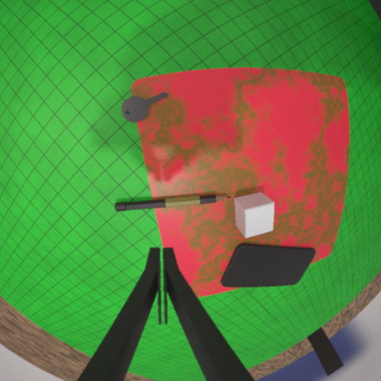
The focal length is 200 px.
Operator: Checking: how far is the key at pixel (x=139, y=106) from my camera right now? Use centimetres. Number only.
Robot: 17
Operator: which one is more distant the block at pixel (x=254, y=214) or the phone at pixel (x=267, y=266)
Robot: phone
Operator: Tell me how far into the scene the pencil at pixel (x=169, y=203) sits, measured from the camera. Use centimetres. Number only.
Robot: 20
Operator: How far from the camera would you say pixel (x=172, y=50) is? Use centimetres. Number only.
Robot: 16
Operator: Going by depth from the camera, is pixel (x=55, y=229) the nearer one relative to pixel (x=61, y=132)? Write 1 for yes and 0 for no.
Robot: 0
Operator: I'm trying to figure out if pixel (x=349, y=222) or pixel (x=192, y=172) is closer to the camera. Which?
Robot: pixel (x=192, y=172)
